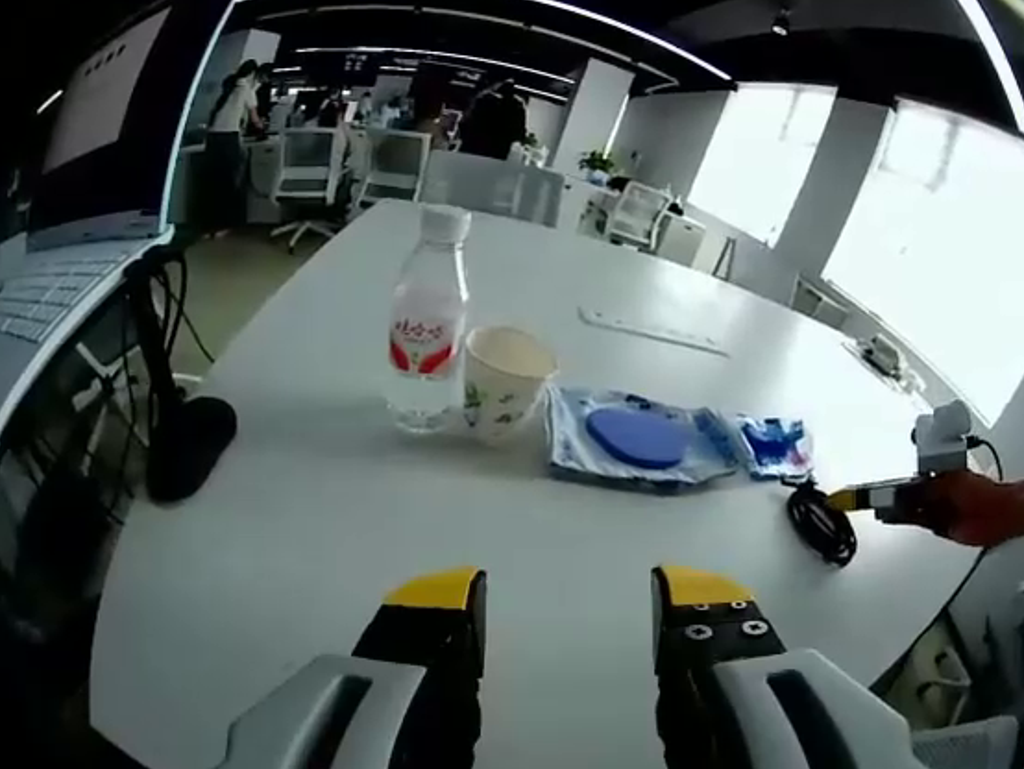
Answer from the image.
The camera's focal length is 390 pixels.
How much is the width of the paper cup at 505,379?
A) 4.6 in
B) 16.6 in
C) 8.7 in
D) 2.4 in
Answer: D
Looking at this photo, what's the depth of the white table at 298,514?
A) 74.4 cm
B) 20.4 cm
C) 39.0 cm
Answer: B
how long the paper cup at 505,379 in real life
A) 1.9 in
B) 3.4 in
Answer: B
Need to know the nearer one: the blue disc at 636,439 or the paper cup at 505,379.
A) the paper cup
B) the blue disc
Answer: A
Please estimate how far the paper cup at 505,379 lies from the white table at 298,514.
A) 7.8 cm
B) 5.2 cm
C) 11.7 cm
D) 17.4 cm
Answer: D
